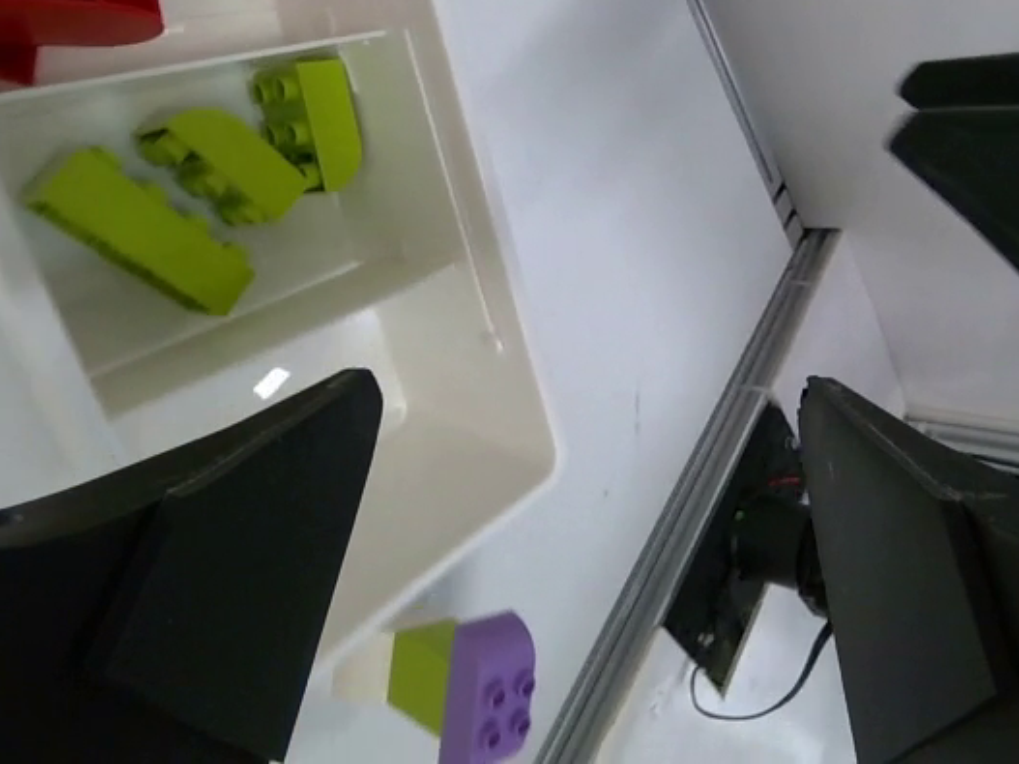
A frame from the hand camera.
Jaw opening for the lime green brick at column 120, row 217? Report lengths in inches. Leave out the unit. 1.1
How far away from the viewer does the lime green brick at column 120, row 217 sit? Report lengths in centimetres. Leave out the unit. 23.0
